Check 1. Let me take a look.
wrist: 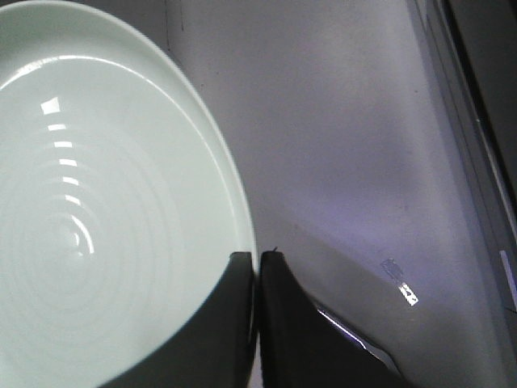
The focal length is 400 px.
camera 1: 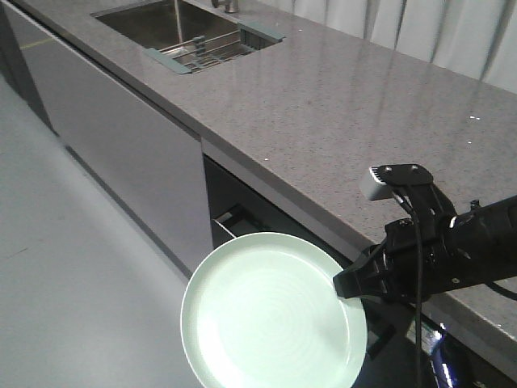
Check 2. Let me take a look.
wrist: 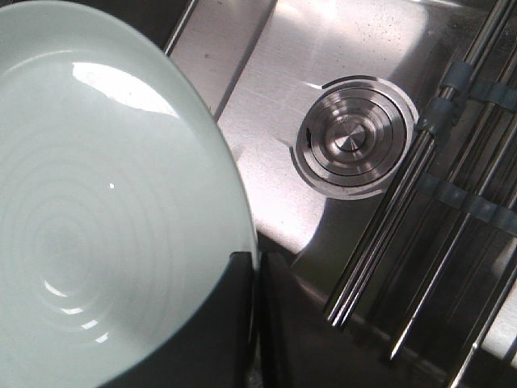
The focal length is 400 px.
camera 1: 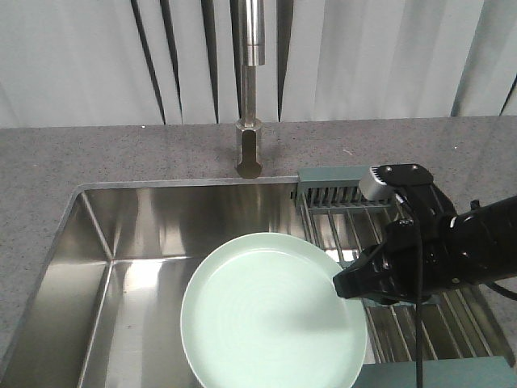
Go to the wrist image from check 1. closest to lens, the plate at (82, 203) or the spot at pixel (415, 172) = plate at (82, 203)
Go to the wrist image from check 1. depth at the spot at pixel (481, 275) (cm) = 101.8
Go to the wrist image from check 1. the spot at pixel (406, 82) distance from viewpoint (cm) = 114.1
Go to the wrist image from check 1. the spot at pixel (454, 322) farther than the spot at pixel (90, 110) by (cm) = 86.2
